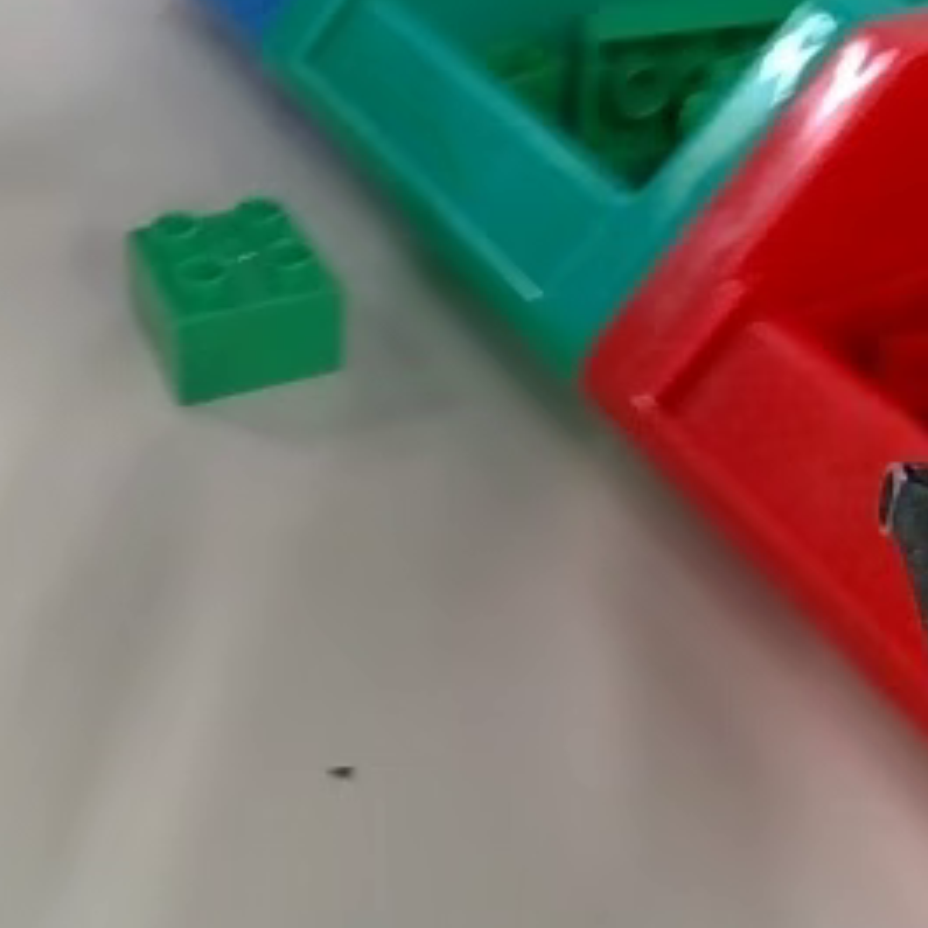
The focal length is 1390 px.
| the green block near (239,302) grip opening | 3.7 centimeters |
| the green block near (239,302) distance to camera | 24.6 centimeters |
